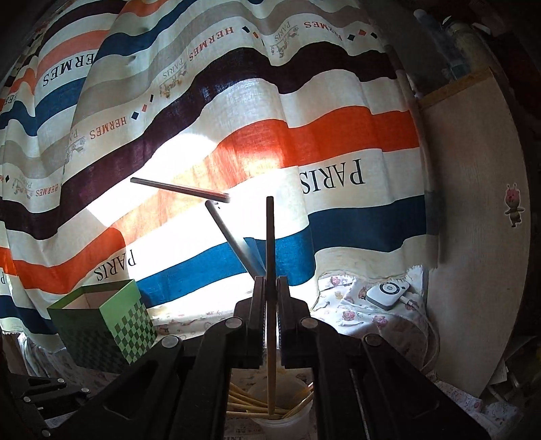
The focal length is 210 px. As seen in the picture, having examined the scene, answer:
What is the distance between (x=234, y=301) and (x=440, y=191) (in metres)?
0.41

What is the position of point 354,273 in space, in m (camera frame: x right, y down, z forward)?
(0.136, 0.073, 0.312)

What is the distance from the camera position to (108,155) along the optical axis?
282 mm

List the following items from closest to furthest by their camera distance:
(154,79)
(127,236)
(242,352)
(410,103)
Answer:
1. (242,352)
2. (410,103)
3. (154,79)
4. (127,236)

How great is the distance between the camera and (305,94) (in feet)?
0.90

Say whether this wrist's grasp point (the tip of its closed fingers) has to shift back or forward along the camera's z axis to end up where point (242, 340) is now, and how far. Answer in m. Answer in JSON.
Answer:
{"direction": "back", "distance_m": 0.059}

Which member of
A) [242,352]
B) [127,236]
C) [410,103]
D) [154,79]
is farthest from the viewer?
[127,236]

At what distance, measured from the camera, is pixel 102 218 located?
30.1 centimetres

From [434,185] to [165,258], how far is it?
1.571ft

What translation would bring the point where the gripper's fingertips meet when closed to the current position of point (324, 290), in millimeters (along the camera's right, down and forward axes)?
(111, 93, 284)

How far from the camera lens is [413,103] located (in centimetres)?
22.3

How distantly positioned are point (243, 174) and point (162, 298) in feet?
1.00

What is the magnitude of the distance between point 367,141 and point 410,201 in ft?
0.40

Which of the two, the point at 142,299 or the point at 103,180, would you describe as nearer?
the point at 103,180

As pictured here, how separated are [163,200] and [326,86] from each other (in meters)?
0.33

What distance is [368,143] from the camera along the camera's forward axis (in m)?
0.24

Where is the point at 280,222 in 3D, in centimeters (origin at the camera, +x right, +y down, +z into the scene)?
(1.2, -0.7, 24.8)

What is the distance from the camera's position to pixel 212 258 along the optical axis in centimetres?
36.1

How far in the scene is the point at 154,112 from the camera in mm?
300

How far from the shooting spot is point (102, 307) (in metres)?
0.21

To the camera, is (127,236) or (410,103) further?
(127,236)

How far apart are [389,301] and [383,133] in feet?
0.93

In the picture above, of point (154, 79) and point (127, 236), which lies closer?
point (154, 79)

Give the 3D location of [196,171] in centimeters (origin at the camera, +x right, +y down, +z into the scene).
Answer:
(-12.1, -9.4, 31.7)

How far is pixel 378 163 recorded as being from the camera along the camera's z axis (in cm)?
24.0

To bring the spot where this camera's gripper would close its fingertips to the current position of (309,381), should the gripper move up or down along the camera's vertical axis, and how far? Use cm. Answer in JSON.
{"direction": "down", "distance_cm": 21.3}

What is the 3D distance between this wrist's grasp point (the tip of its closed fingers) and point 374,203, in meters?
0.20
